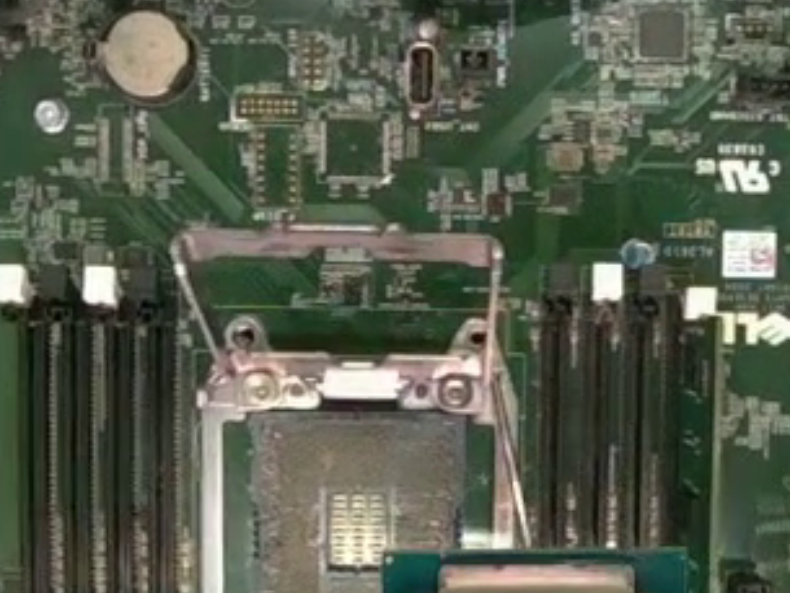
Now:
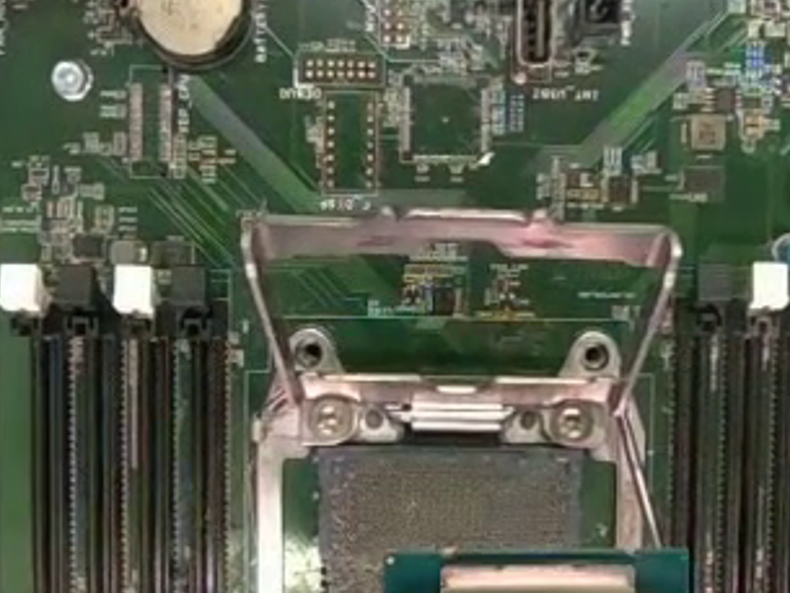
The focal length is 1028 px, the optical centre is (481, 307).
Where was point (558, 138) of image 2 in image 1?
[446, 162]
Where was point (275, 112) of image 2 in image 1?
[216, 142]
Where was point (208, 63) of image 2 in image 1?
[162, 102]
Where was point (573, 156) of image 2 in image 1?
[458, 177]
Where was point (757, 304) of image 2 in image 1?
[598, 296]
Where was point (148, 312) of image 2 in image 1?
[112, 303]
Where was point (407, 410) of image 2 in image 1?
[321, 382]
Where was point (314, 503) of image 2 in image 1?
[248, 458]
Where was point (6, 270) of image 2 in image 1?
out of view
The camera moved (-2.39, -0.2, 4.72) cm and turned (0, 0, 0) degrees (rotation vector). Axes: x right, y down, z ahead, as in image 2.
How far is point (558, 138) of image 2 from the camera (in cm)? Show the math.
Match in image 1: (446, 162)
Lens distortion: small
Corrected for the turn = (446, 162) rotated by (0, 0, 0) degrees = (446, 162)
Disparity in x = 446 - 558 = -112 px
Pixels from centre = 446 - 481 = -35 px
Depth = (focal length * move right - pixels from centre * move ahead) / disparity = (1028 * (-2.39) - (-35) * 4.72) / (-112) = (-2456.92 - (-165.2)) / (-112) = -2291.72 / (-112) = 20.5 cm
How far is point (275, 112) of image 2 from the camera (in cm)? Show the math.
Match in image 1: (216, 142)
Lens distortion: small
Corrected for the turn = (216, 142) rotated by (0, 0, 0) degrees = (216, 142)
Disparity in x = 216 - 275 = -59 px
Pixels from centre = 216 - 481 = -265 px
Depth = (focal length * move right - pixels from centre * move ahead) / disparity = (1028 * (-2.39) - (-265) * 4.72) / (-59) = (-2456.92 - (-1250.8)) / (-59) = -1206.12 / (-59) = 20.4 cm
